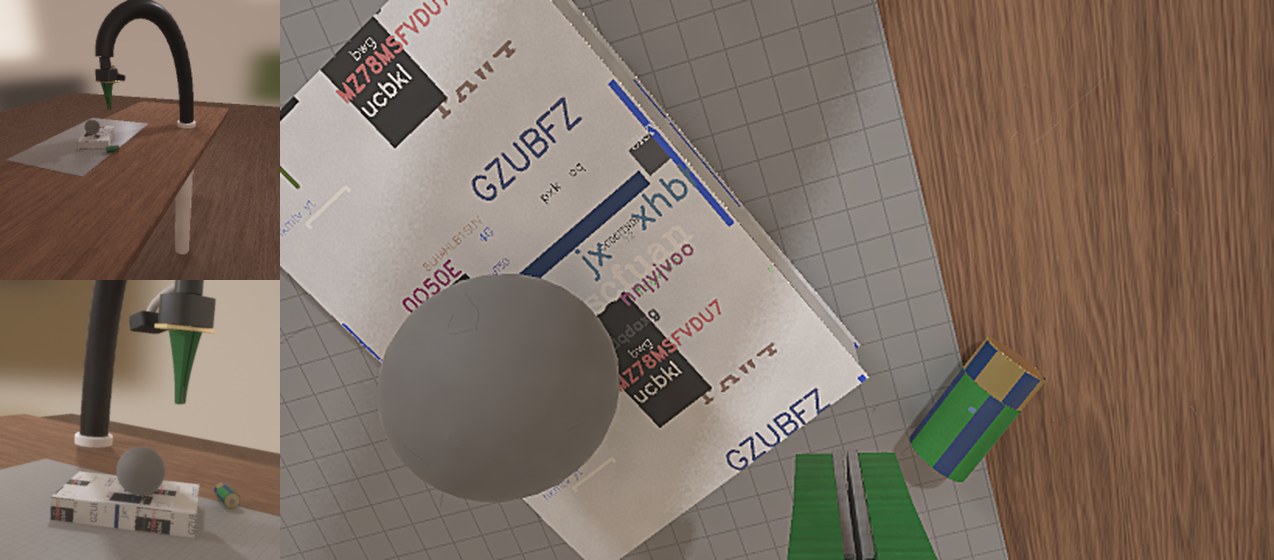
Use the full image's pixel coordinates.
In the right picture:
> Depth-wise, the battery at 976,410 or the ball at 498,388: which comes first?
ball
> Would you say the spot at 862,68 is behind the spot at 1022,559, depth-wise, from the camera's view?
No
> What is the depth value of the book at 569,202? [m] Digits only.
0.228
> Taking depth into account, what's the distance between the ball at 498,388 and the battery at 976,410? [m] Digits only.
0.163
